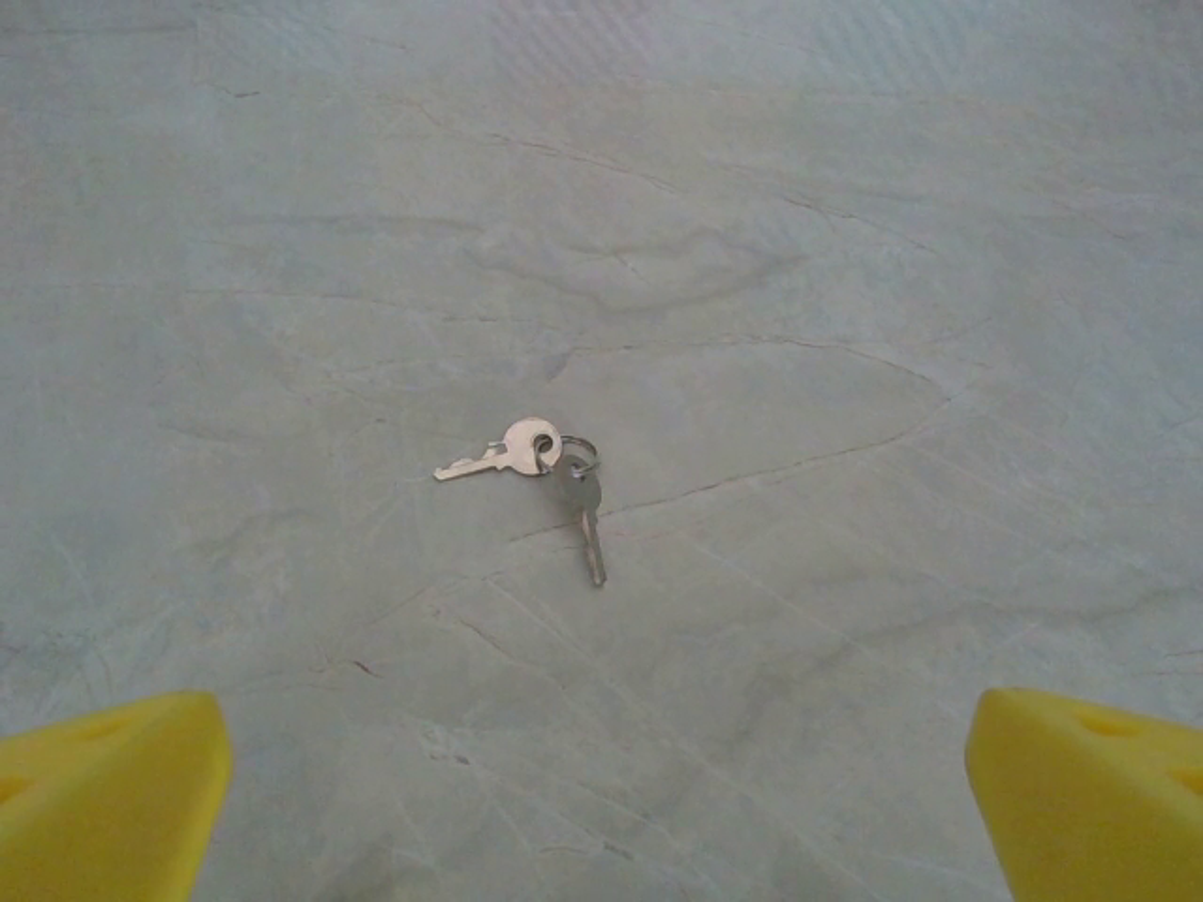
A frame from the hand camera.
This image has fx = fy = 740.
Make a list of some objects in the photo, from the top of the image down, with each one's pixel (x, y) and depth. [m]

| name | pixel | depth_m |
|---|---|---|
| silver metal key | [531, 446] | 0.178 |
| silver metal key | [576, 476] | 0.173 |

